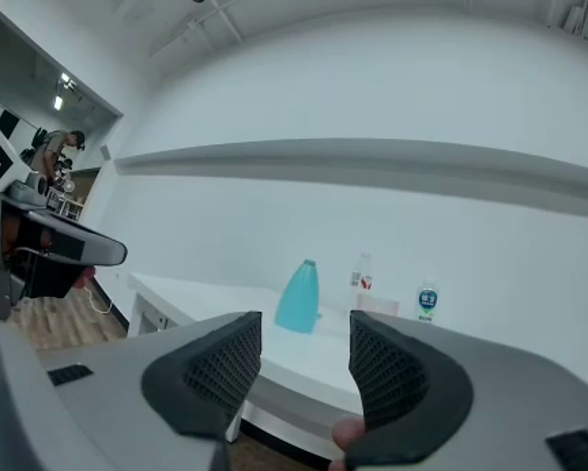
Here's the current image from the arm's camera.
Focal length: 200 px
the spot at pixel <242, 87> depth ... 123.5 cm
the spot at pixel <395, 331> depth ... 7.5 cm
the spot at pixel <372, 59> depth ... 88.3 cm
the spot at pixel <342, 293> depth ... 81.3 cm
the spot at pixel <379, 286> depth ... 76.3 cm
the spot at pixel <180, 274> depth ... 118.8 cm
